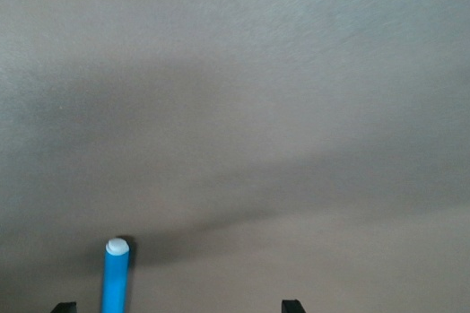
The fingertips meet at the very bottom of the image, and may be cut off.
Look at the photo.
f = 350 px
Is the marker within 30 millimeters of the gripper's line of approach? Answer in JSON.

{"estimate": false}

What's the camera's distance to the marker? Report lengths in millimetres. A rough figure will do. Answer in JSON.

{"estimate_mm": 242}

